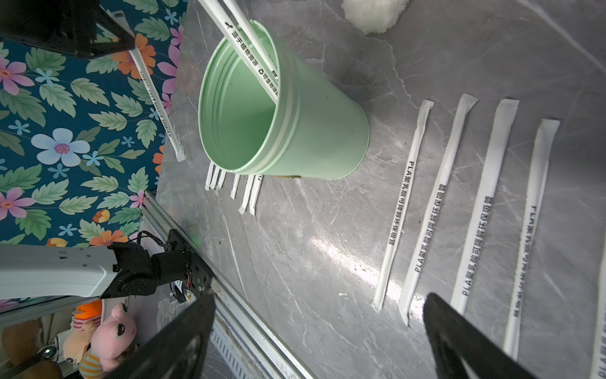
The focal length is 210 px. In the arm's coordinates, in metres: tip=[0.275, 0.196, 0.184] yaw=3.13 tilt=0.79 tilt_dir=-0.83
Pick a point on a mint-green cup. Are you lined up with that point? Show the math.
Mint-green cup: pixel (304, 136)
Spot straight below the gripper: (401, 245)
Gap right in the image ≈ -0.043 m
Gap up in the image ≈ 0.092 m
Image right, in the arm's axes = (cos(yaw), sin(yaw)) = (cos(3.13), sin(3.13)) = (-1.000, 0.012)
Image up, in the arm's axes = (-sin(yaw), cos(yaw)) = (-0.012, -1.000)
Move = gap right × image right + gap up × image up = -0.043 × (-1.000, 0.012) + 0.092 × (-0.012, -1.000) = (0.042, -0.093) m
Goal = tip + move = (0.275, 0.196) + (0.042, -0.093) = (0.317, 0.103) m
Length of the move = √(0.042² + (-0.093)²) = 0.102 m
Lined up (within 0.02 m)? 0.102 ≥ 0.02, so no
